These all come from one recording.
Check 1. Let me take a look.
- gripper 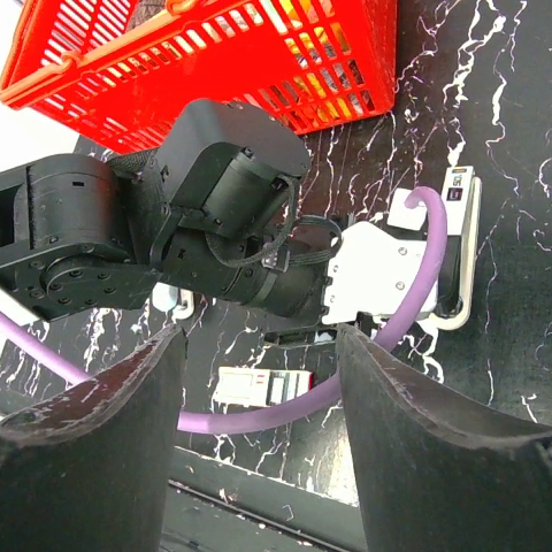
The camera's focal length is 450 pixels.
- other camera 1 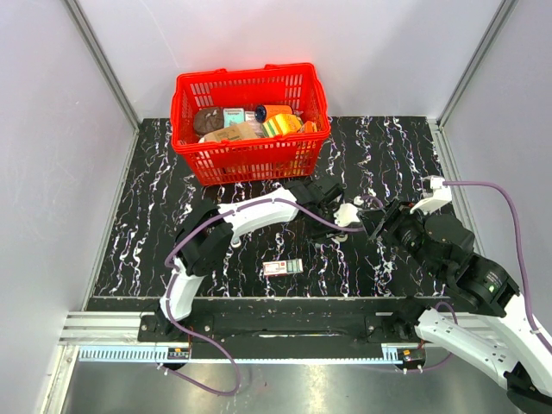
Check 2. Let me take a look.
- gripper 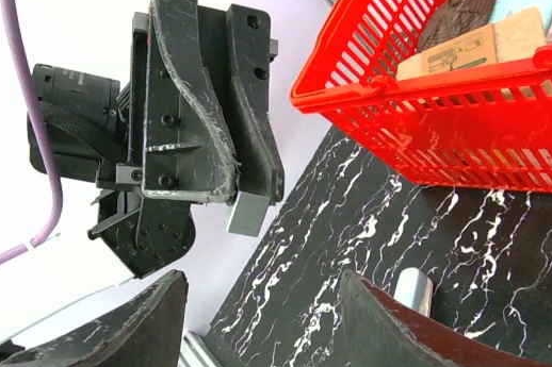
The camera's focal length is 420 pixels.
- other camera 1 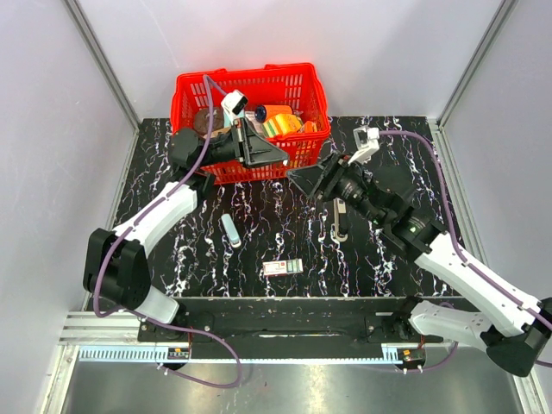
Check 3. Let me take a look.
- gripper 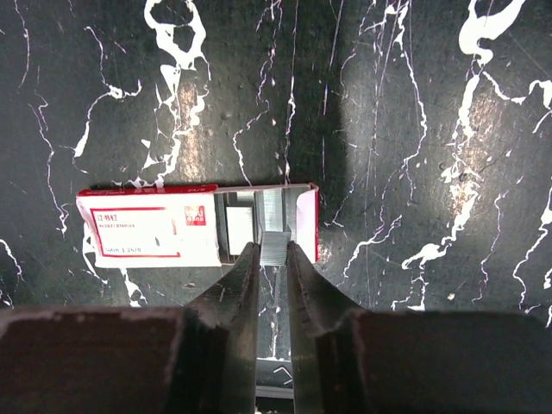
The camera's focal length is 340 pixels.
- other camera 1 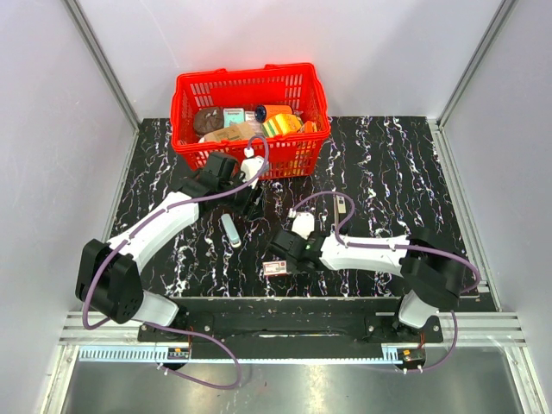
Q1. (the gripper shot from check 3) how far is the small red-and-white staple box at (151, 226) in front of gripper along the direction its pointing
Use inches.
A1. 0.7

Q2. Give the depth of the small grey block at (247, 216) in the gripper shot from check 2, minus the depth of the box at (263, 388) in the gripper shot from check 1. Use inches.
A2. -12.9

